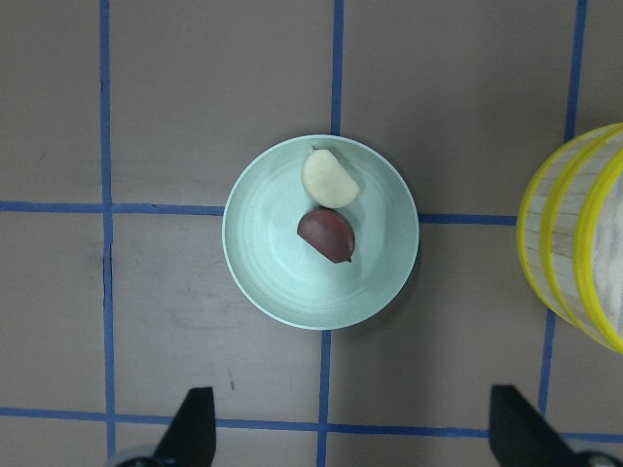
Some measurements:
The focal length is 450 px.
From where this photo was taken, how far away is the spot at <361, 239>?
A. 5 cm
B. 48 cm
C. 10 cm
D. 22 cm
B. 48 cm
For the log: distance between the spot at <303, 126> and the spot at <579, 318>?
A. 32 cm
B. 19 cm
A. 32 cm
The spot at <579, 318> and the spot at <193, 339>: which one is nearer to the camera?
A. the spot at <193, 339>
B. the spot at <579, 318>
B. the spot at <579, 318>
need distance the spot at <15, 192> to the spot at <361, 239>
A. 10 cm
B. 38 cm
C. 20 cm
B. 38 cm
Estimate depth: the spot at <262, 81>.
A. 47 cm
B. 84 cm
A. 47 cm
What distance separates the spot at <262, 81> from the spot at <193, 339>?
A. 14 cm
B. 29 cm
B. 29 cm
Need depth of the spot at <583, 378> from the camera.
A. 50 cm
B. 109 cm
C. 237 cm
A. 50 cm
